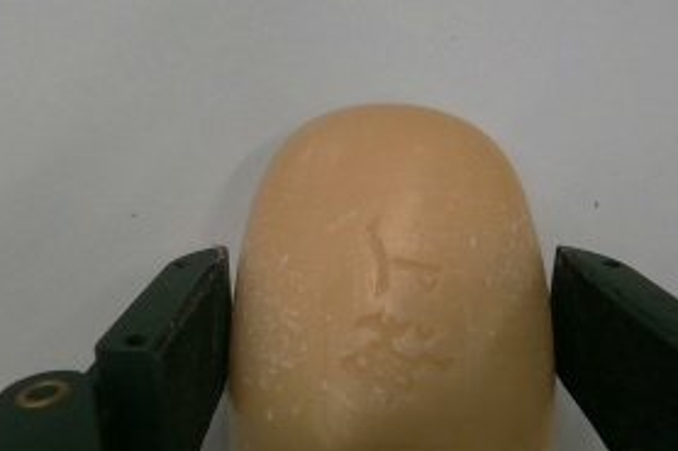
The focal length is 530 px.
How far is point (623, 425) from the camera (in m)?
0.076
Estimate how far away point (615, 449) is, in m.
0.078
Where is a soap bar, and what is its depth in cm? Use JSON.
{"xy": [391, 374], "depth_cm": 7.3}
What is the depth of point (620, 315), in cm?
7.5
